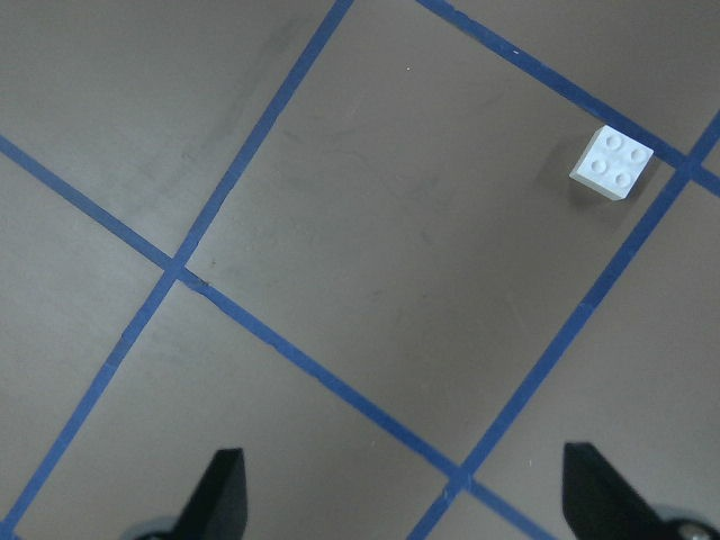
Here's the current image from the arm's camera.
The TCP reaches the white studded block after a tool-frame translation of 13 cm right, 10 cm up and 16 cm forward.
